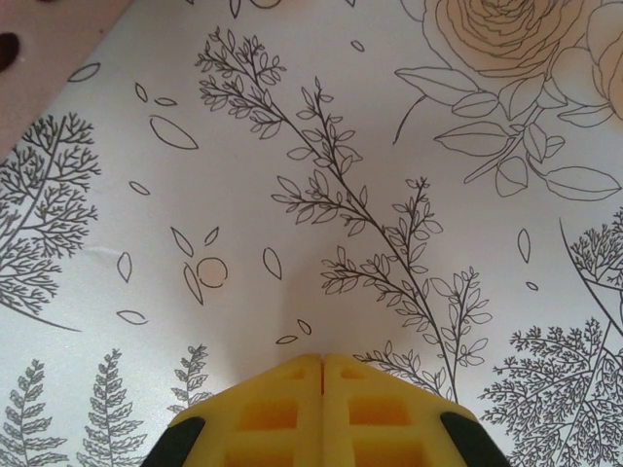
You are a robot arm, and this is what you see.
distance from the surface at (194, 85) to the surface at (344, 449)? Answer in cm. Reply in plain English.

The 3D distance between the surface at (194, 85) and the surface at (344, 449) comes to 7 cm.

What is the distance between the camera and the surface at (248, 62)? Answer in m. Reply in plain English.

The camera sees the surface at (248, 62) at a depth of 0.08 m.

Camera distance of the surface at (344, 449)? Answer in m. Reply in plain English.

The surface at (344, 449) lies at roughly 0.06 m from the camera.

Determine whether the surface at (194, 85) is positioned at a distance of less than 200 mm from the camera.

Yes.

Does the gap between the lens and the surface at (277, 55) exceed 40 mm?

Yes.

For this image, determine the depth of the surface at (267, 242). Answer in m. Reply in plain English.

Looking through the camera, the surface at (267, 242) is about 0.09 m away.

